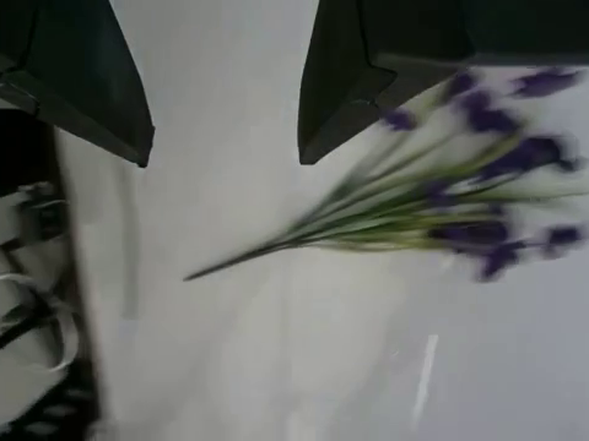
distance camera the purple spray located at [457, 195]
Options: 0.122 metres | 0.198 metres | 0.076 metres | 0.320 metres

0.320 metres

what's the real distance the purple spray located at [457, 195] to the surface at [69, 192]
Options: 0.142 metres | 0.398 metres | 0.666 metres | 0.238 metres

0.398 metres

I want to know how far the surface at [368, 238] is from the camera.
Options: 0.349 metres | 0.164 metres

0.349 metres

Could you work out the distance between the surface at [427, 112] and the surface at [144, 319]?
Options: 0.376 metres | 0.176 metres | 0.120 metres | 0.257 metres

0.376 metres

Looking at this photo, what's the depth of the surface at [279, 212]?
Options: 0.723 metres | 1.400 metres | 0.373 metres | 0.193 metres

0.373 metres

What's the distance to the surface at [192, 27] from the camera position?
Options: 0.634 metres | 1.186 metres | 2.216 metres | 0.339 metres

0.339 metres

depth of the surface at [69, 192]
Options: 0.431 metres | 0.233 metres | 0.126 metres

0.431 metres

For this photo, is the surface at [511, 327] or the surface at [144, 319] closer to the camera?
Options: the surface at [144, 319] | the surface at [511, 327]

the surface at [511, 327]

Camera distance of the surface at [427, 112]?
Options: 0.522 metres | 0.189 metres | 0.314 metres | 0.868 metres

0.314 metres

